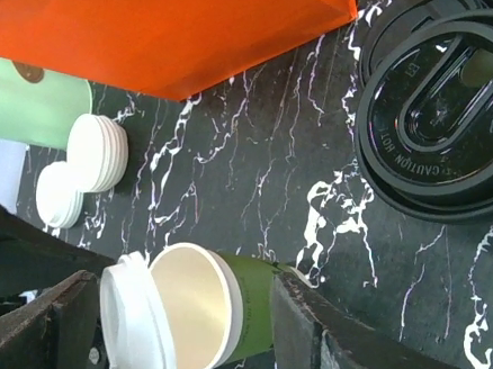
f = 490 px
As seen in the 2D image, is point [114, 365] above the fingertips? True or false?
false
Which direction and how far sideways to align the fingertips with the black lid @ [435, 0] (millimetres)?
145 mm right
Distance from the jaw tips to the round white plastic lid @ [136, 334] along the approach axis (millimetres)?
36 mm
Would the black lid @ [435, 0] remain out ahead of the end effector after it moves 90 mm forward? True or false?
true
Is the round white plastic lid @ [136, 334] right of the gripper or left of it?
left
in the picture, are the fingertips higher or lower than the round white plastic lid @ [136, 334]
higher
